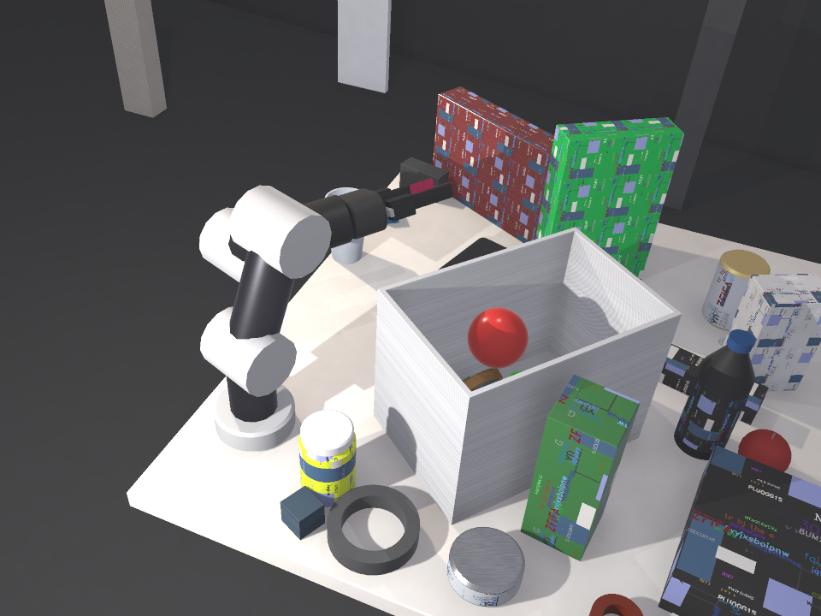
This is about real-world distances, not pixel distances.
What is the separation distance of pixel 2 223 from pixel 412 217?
188.6 cm

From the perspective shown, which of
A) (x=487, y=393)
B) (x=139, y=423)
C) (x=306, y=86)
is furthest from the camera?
(x=306, y=86)

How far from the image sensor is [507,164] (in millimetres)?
1393

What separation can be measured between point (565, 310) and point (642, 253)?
257mm

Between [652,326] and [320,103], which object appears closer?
[652,326]

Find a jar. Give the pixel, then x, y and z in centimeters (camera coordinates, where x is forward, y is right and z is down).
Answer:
[327, 455], at (92.7, -9.4, 16.8)

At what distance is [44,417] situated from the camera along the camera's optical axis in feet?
6.94

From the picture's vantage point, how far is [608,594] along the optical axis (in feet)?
2.95

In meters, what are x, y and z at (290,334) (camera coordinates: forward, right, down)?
(1.225, -0.180, 0.040)

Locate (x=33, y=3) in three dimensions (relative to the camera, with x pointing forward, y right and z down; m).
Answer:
(4.281, -1.978, -1.596)

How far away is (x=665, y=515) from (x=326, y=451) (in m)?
0.43

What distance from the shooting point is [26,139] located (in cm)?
319.8

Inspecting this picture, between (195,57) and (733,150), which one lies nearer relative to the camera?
(733,150)

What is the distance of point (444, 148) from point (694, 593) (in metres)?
0.91

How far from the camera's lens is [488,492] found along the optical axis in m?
0.98

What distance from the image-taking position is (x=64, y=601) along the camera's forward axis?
1728 mm

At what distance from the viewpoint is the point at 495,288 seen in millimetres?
1072

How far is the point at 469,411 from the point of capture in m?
0.85
